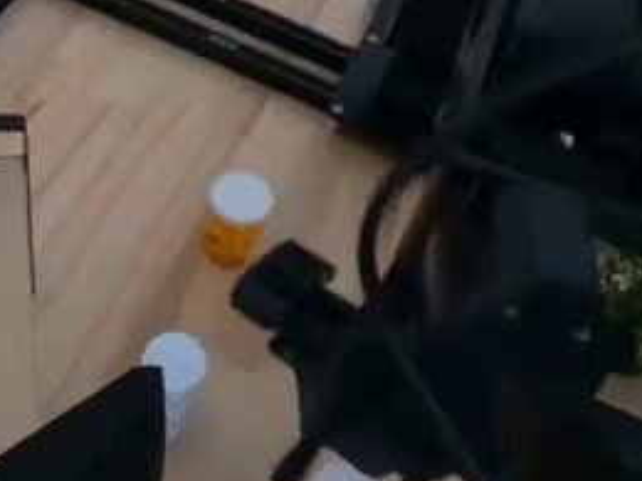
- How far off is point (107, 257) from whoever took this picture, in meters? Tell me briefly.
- From where the picture was taken, point (107, 257) is about 0.588m away.
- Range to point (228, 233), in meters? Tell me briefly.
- Relative to the camera, point (228, 233) sits at a depth of 0.575m.
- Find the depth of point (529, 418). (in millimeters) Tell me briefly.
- The distance from the camera to point (529, 418) is 97mm.
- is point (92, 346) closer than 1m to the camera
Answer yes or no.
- Yes.
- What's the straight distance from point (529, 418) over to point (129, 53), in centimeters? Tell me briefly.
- distance from point (529, 418) to point (129, 53) is roughly 67.4cm
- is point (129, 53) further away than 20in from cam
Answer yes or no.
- Yes.
